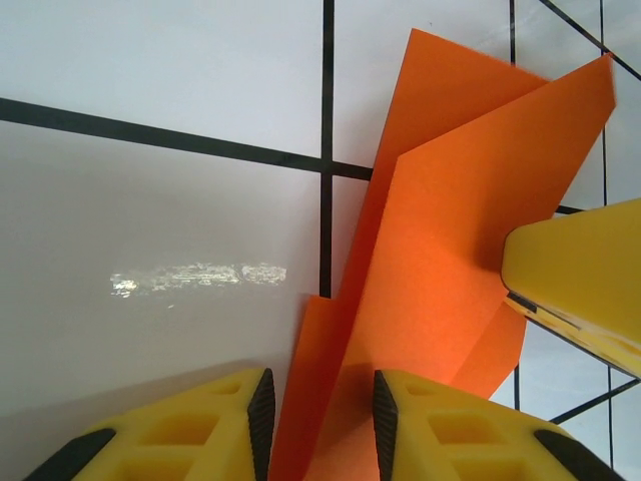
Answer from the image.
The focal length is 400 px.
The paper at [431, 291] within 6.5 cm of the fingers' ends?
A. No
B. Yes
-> B
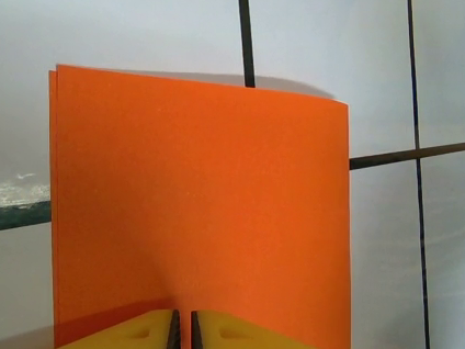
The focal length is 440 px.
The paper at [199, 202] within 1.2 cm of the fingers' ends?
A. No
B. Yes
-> A
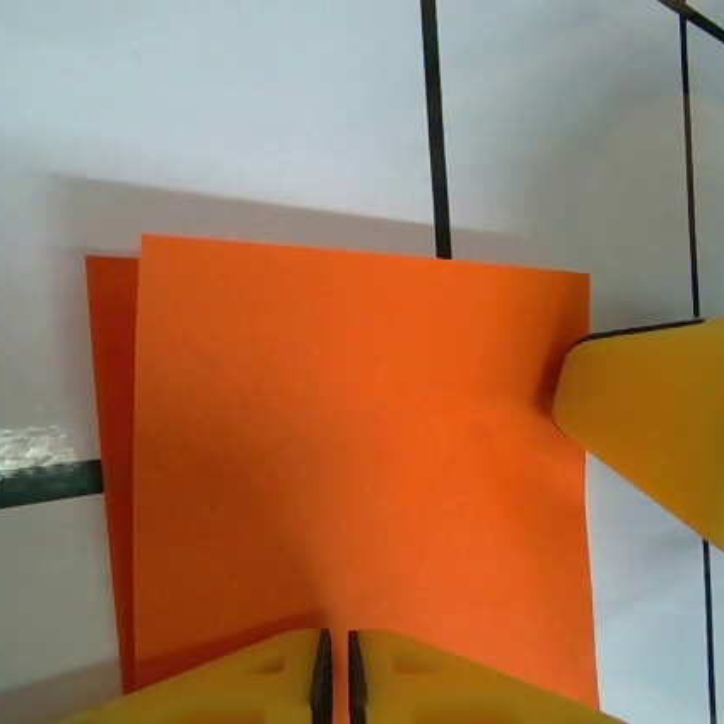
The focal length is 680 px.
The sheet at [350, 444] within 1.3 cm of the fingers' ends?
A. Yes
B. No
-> B
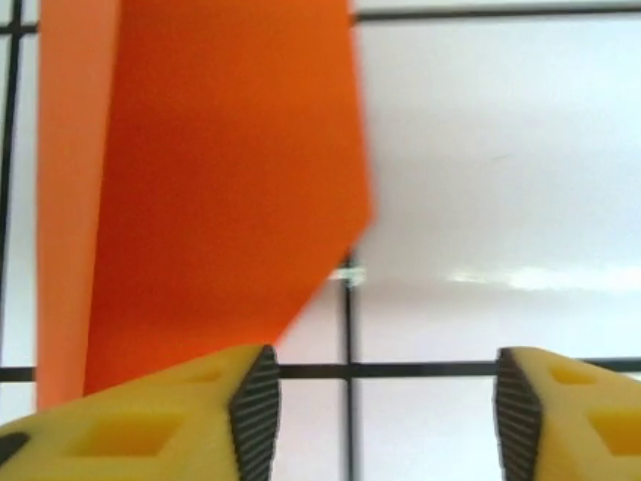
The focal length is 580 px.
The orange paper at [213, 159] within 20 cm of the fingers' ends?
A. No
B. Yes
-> B
